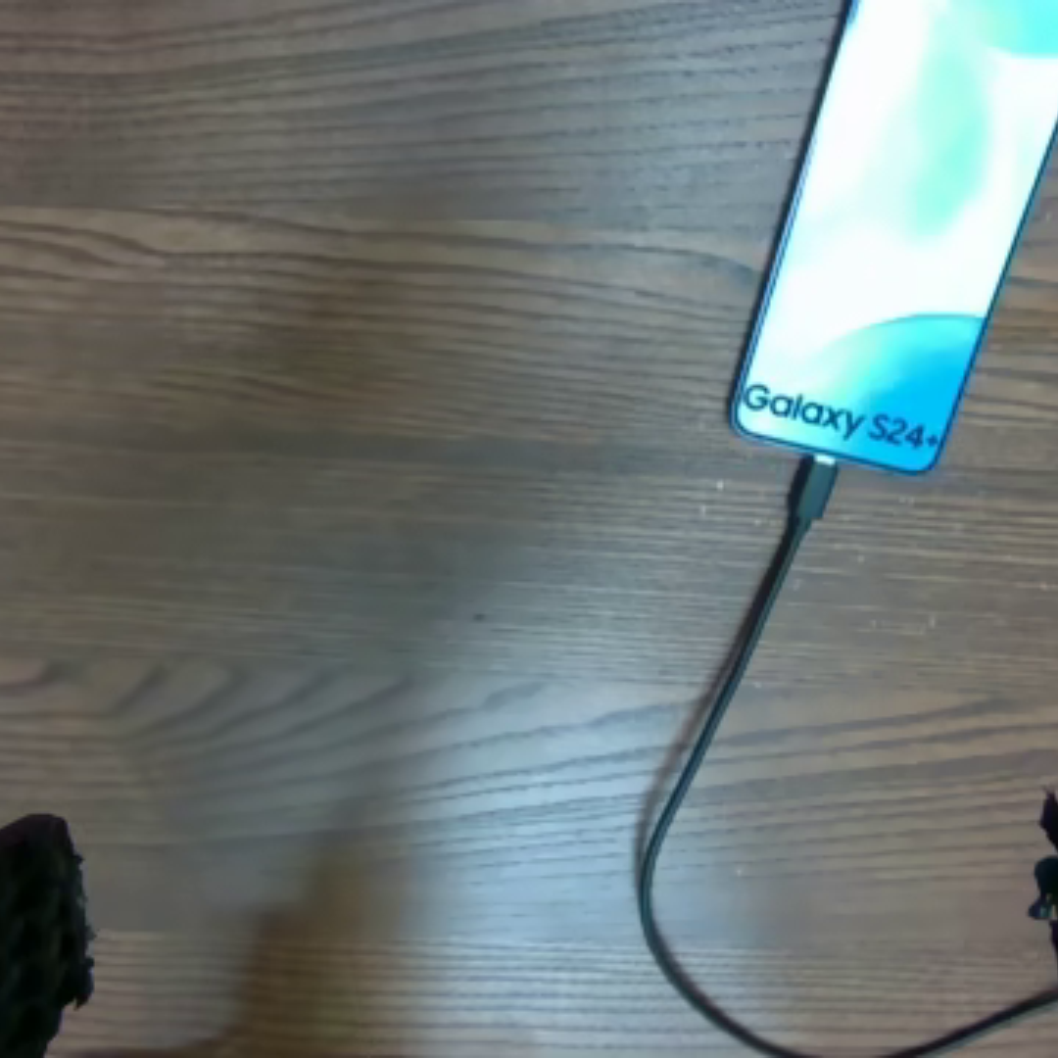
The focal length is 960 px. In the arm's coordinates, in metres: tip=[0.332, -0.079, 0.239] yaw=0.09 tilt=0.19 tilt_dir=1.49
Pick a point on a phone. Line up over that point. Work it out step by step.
Phone: pixel (956, 72)
Spot straight below the gripper: (518, 435)
Gap right in the picture ~ 0.135 m
Gap up in the picture ~ 0.117 m
Picture right, in the arm's axes = (cos(yaw), sin(yaw)) = (cos(0.09), sin(0.09)) = (0.996, 0.090)
Picture up, in the arm's axes = (-sin(yaw), cos(yaw)) = (-0.090, 0.996)
Move = gap right * picture right + gap up * picture up = 0.135 * (0.996, 0.090) + 0.117 * (-0.090, 0.996) = (0.124, 0.129) m
Goal = tip + move = (0.332, -0.079) + (0.124, 0.129) = (0.456, 0.050) m
Distance to move = sqrt(0.124**2 + 0.129**2) = 0.179 m
Lined up before the move (within 0.02 m)? 0.179 >= 0.02, so no
